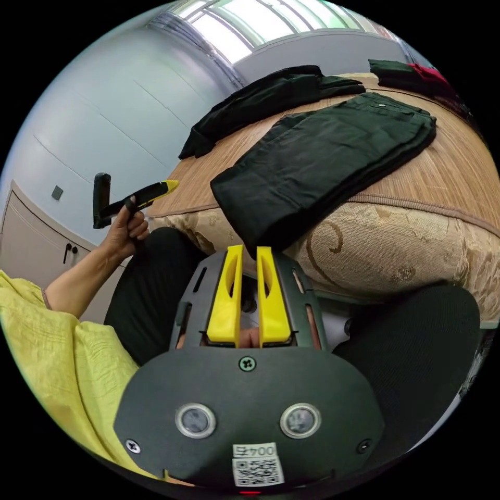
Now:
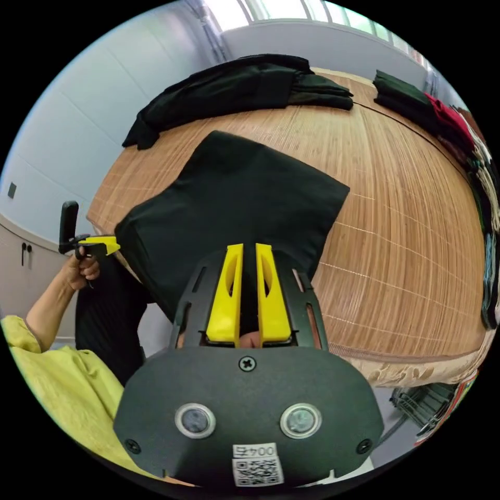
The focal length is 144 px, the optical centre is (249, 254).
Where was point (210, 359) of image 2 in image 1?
on the gripper
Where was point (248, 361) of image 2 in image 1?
on the gripper
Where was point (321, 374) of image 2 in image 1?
on the gripper
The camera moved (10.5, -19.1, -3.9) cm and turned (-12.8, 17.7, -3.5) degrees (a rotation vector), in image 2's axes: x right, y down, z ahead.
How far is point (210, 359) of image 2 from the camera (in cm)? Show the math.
In image 1: it moves with the camera, so can't triangulate
Estimated depth ≈ 4.5 cm
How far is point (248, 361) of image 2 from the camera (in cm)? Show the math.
In image 1: it moves with the camera, so can't triangulate
Estimated depth ≈ 4.7 cm
